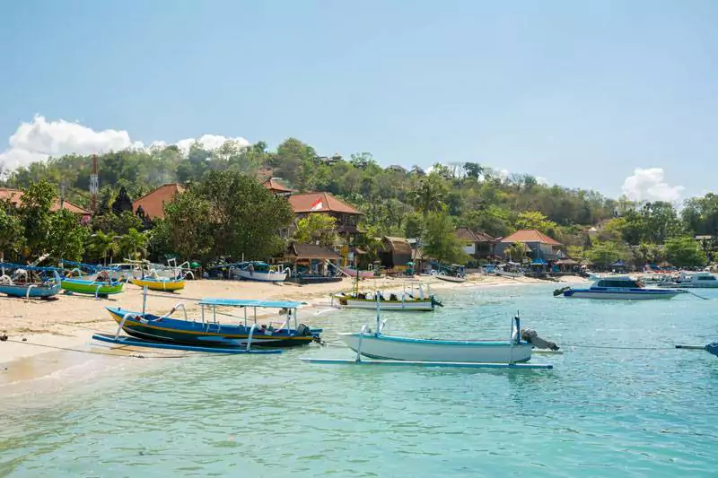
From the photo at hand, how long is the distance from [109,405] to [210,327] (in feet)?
25.3

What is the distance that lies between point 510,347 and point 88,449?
1400 centimetres

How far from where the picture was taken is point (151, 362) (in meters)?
21.3

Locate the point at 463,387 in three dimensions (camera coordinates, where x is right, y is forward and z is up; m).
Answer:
(3.45, 19.20, -4.91)

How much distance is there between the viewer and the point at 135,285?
41.0 metres

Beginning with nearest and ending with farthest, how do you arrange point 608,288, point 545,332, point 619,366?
point 619,366, point 545,332, point 608,288

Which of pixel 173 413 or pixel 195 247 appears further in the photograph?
pixel 195 247

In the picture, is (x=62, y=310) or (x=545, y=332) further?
(x=545, y=332)

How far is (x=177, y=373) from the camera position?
1995 centimetres

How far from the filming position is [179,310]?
33.0 m

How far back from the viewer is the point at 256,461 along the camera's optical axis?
12.5 meters

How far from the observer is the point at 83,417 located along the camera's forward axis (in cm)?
1505

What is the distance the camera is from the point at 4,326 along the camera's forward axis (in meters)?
23.5

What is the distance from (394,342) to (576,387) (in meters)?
6.39

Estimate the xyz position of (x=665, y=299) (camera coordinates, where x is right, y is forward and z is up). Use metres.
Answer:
(33.26, 63.19, -6.62)

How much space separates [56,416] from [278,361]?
8689 mm

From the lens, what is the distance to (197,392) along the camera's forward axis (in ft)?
57.9

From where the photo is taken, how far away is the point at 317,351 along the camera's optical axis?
2422cm

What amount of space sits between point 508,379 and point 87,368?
14463 mm

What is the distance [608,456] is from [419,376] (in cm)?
822

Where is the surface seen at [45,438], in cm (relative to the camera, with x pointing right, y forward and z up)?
(-720, 1337, -460)

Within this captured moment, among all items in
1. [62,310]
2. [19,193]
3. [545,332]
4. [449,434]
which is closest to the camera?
[449,434]

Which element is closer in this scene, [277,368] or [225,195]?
[277,368]
